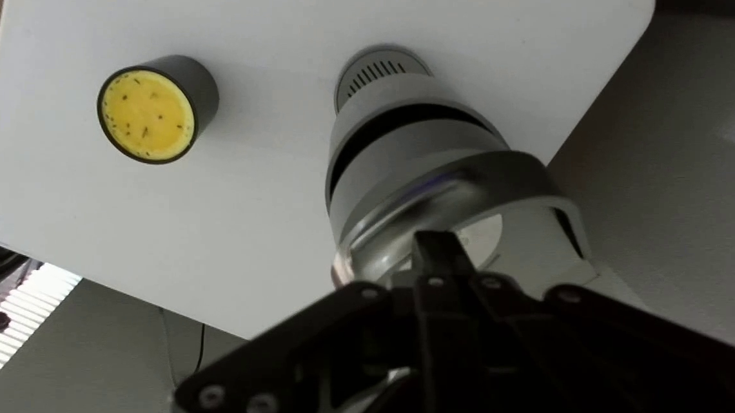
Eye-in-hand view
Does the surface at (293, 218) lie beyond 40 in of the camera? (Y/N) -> N
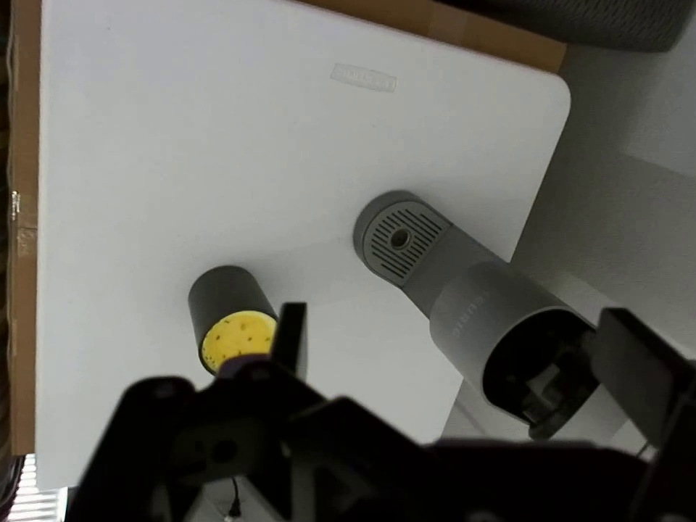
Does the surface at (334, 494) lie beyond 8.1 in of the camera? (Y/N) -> N
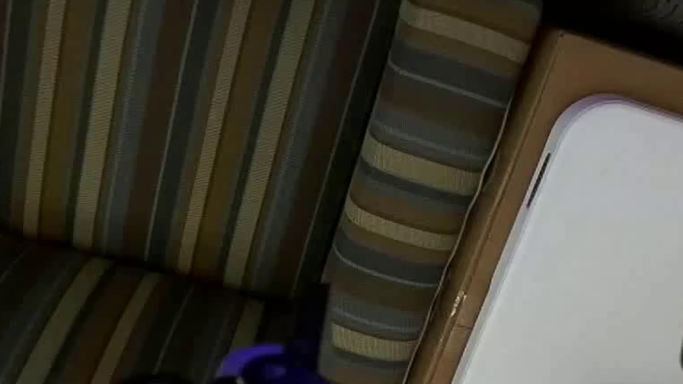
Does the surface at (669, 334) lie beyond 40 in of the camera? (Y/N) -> N
